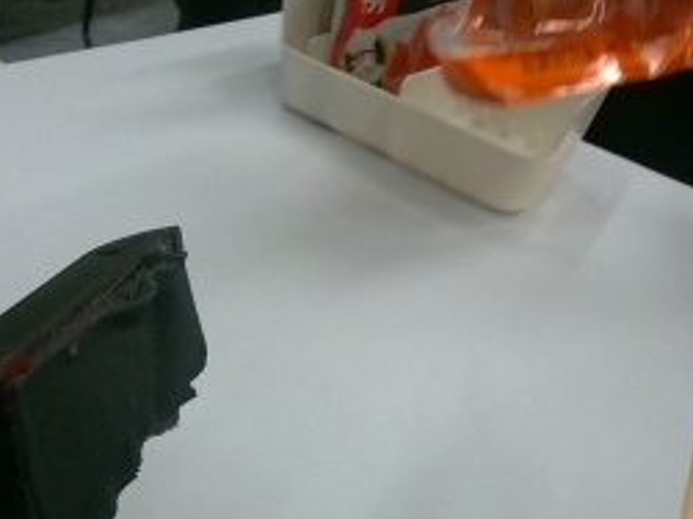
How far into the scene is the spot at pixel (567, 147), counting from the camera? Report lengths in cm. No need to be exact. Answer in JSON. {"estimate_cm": 42}
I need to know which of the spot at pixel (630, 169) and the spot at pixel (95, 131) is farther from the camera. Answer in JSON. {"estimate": "spot at pixel (630, 169)"}
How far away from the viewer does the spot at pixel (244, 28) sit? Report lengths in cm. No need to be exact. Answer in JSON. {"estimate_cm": 59}
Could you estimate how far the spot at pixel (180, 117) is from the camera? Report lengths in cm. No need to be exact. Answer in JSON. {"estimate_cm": 43}
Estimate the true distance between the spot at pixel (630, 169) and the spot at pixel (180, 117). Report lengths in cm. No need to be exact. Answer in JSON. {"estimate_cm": 38}
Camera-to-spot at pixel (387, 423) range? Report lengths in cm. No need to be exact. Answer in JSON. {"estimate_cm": 26}
